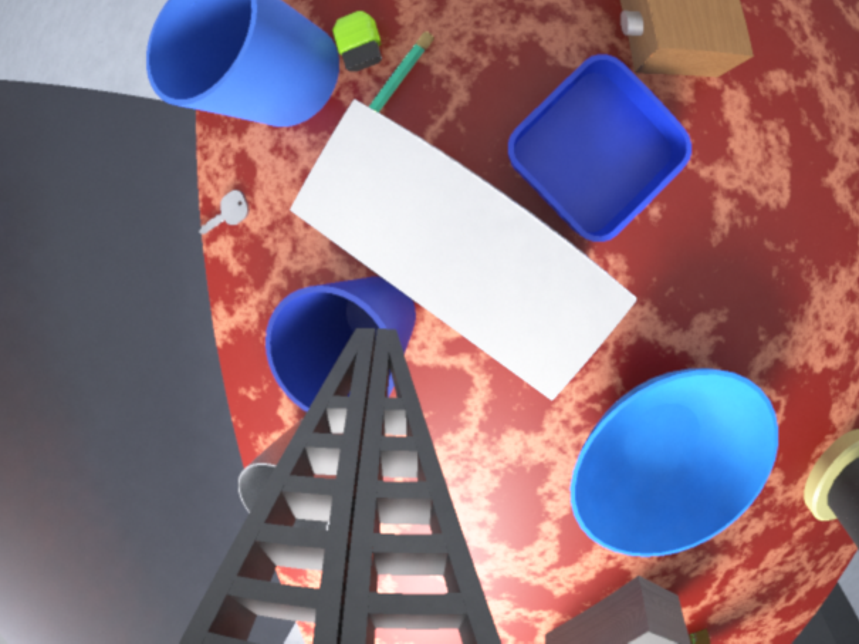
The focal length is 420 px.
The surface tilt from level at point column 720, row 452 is 42°.
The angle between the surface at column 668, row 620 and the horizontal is 90°.
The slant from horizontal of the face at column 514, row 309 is 0°.
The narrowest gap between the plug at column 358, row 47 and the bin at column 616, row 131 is 9.9 cm.
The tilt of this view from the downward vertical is 20°.
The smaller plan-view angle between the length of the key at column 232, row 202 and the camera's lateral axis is 25°.
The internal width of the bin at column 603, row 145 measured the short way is 7.5 cm.
